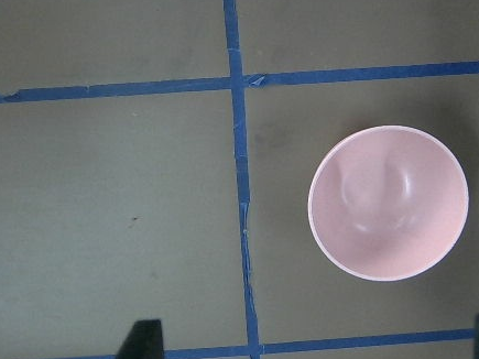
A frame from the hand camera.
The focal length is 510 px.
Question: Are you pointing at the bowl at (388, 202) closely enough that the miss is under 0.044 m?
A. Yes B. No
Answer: B

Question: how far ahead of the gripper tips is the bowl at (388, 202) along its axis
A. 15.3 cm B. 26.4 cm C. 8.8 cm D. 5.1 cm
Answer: B

